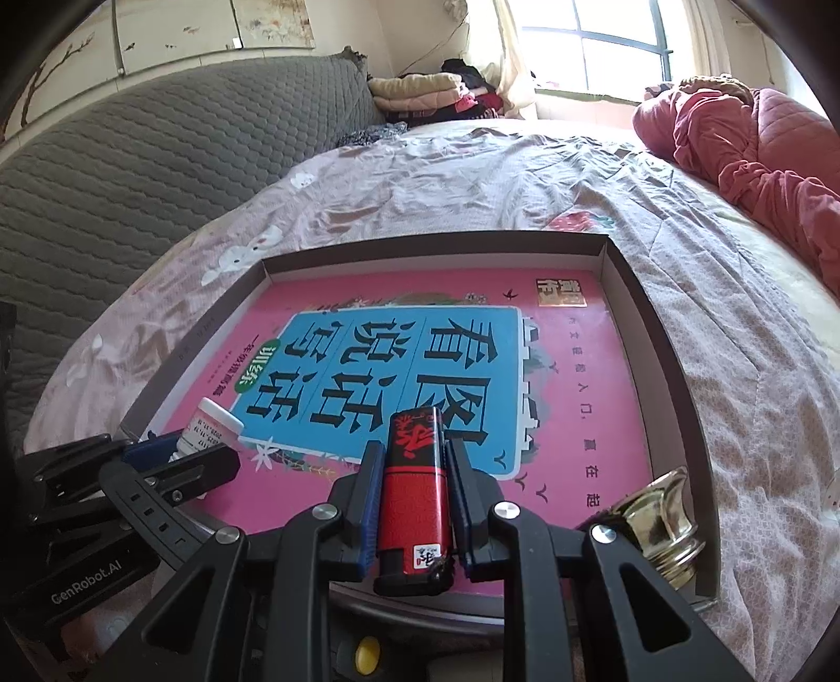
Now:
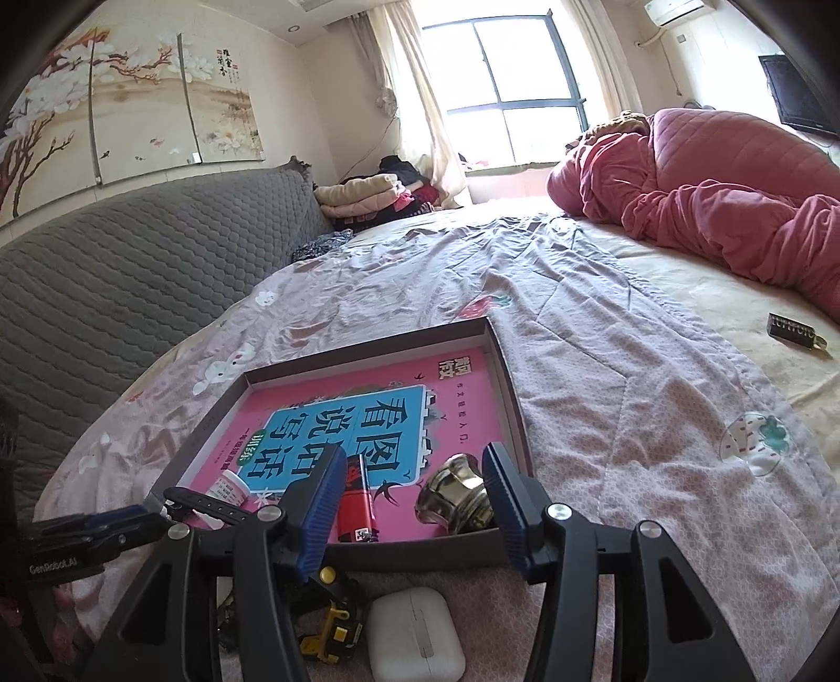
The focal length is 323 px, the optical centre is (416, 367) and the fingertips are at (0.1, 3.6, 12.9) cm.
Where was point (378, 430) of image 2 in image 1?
[452, 368]
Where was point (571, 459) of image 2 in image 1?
[719, 479]
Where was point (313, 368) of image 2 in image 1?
[355, 260]
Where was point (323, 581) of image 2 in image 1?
[359, 671]
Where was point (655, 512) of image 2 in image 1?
[774, 568]
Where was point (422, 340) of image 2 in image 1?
[511, 244]
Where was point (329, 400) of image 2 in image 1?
[375, 307]
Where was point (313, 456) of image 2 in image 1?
[346, 396]
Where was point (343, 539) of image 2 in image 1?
[390, 557]
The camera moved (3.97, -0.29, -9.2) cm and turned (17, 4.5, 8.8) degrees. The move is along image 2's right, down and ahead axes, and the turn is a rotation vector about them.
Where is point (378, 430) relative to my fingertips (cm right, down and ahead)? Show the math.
In image 1: (452, 368)
Lens distortion: small
Without the rotation = (452, 368) rotated by (-17, -4.5, -8.8) degrees = (435, 462)
Disparity in x = 435 - 378 = 57 px
Pixels from centre = 435 - 416 = 19 px
Depth = (focal length * move right - pixels from centre * move ahead) / disparity = (323 * 3.97 - 19 * (-9.2)) / 57 = (1282.31 - (-174.8)) / 57 = 1457.11 / 57 = 25.6 cm
Right of the camera = (x - centre x) * depth / focal length = (378 - 416) * 25.6 / 323 = -3.0 cm
Down from the camera = (y - centre y) * depth / focal length = (430 - 367) * 25.6 / 323 = 5.0 cm
Offset = (right, down, depth) - fingertips = (-3.0, 5.0, 25.6) - (0.1, 3.6, 12.9) = (-3.1, 1.4, 12.7) cm
Would the fingertips close on that exact spot? no
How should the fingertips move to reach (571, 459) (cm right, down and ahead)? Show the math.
In image 1: (719, 479)
Lens distortion: too large to triangulate
Depth ~ 17.4 cm
Right of the camera ~ 9.4 cm
Down from the camera ~ 5.6 cm
Offset = (right, down, depth) - fingertips = (9.4, 5.6, 17.4) - (0.1, 3.6, 12.9) = (9.3, 2.0, 4.5) cm
Would the fingertips close on that exact spot? no
